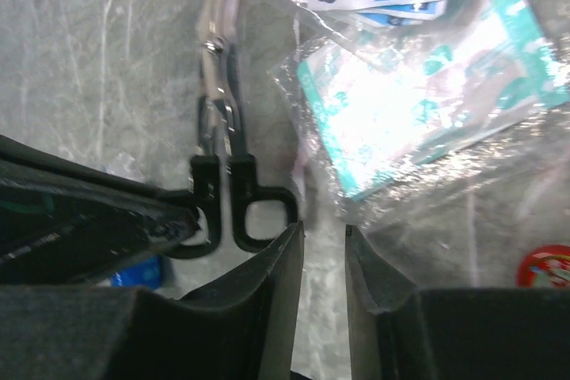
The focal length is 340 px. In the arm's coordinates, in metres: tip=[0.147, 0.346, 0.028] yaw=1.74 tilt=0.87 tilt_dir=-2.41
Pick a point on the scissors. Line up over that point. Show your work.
Scissors: pixel (219, 104)
Going straight down, the gripper lands at: (342, 223)
Offset right in the picture ≈ -0.034 m
Offset up in the picture ≈ 0.054 m
Picture right, in the arm's axes = (cos(yaw), sin(yaw)) = (cos(1.74), sin(1.74)) = (-0.168, 0.986)
Picture up, in the arm's axes = (-sin(yaw), cos(yaw)) = (-0.986, -0.168)
Move = offset right * picture right + offset up * picture up = -0.034 * (-0.168, 0.986) + 0.054 * (-0.986, -0.168) = (-0.048, -0.043) m
New position = tip + move = (0.147, 0.346) + (-0.048, -0.043) = (0.099, 0.303) m
Distance to move = sqrt((-0.048)^2 + (-0.043)^2) = 0.064 m
Lined up to begin with (within 0.02 m)? 0.064 >= 0.02, so no
